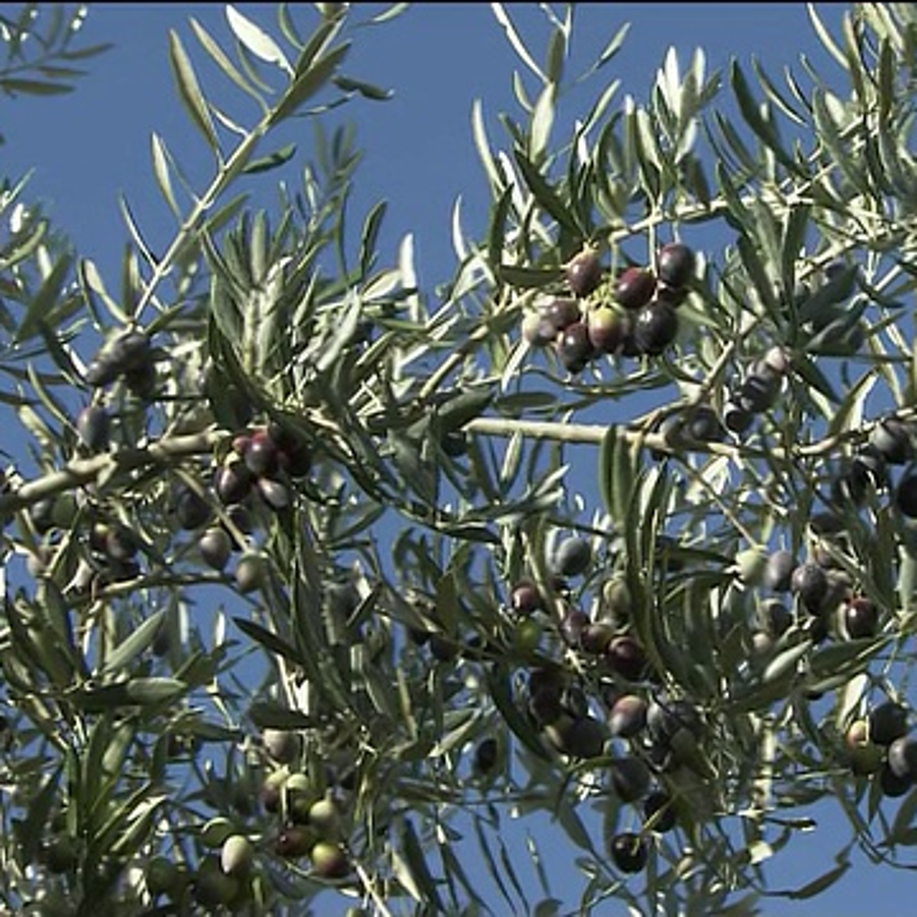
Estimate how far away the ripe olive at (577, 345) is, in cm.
249.6
